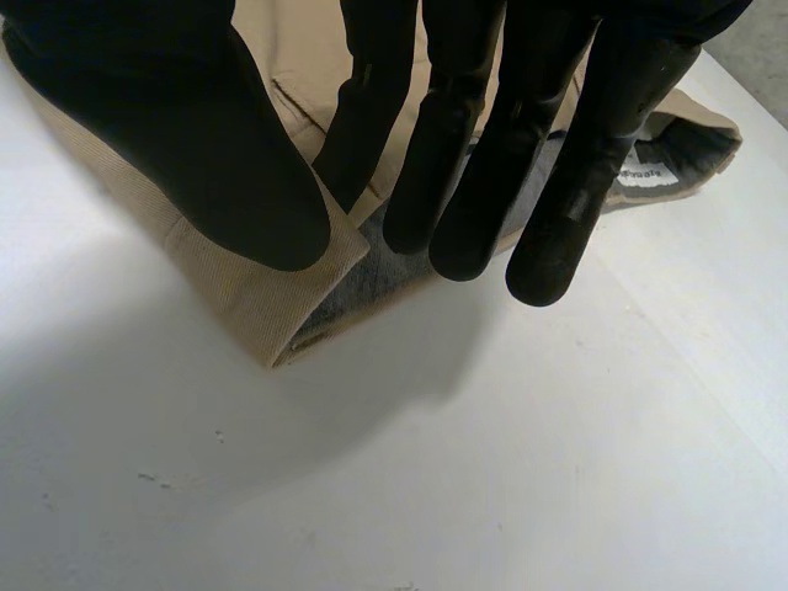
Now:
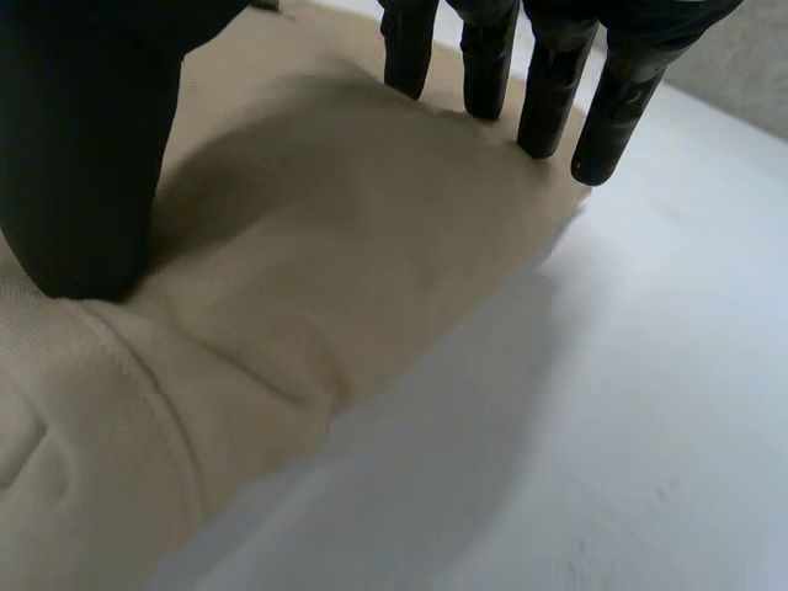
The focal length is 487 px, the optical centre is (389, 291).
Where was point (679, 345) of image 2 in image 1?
[628, 174]
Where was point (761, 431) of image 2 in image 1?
[660, 223]
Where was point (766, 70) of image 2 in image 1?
[756, 26]
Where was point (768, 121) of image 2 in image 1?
[744, 73]
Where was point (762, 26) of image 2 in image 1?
out of view
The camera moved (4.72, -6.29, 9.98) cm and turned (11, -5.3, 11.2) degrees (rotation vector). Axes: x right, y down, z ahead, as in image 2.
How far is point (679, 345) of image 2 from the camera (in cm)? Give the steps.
Match in image 1: (628, 174)
Lens distortion: small
Without the rotation = (628, 174) rotated by (-11, 5.3, -11.2) degrees = (657, 217)
Disparity in y = 217 − 345 = -128 px
Pixels from centre = 217 − 291 = -74 px
Depth = (focal length × move down − pixels from centre × move ahead) / disparity = (487 × (-6.29) − (-74) × 9.98) / (-128) = (-3063.23 − (-738.52)) / (-128) = -2324.71 / (-128) = 18.2 cm
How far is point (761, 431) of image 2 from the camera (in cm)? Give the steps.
Match in image 1: (660, 223)
Lens distortion: small
Without the rotation = (660, 223) rotated by (-11, 5.3, -11.2) degrees = (706, 258)
Disparity in y = 258 − 431 = -173 px
Pixels from centre = 258 − 291 = -33 px
Depth = (focal length × move down − pixels from centre × move ahead) / disparity = (487 × (-6.29) − (-33) × 9.98) / (-173) = (-3063.23 − (-329.34)) / (-173) = -2733.89 / (-173) = 15.8 cm
